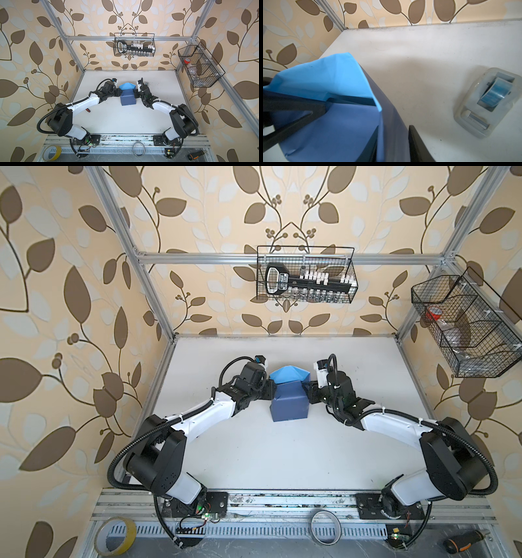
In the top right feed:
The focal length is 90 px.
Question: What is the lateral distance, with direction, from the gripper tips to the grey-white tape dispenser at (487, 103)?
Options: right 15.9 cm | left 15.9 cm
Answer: right 15.9 cm

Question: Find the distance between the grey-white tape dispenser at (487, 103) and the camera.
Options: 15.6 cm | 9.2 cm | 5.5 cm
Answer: 15.6 cm

